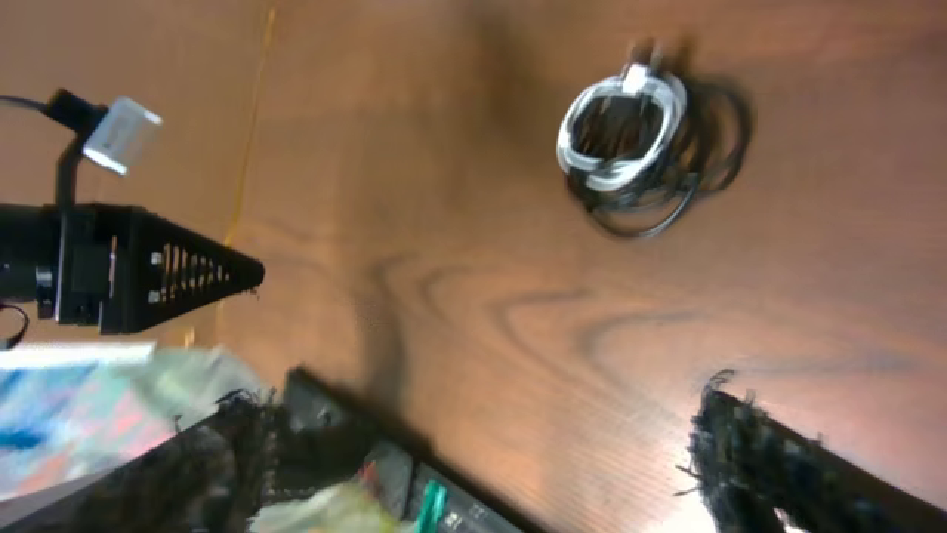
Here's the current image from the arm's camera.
Would the grey-white connector remain out ahead of the end effector after it moves 20 in forward? Answer: No.
do i go right to grab the grey-white connector? Answer: No.
Self-check: in my camera frame, up or down to aim at the grey-white connector? Answer: It has to go up to point at the grey-white connector.
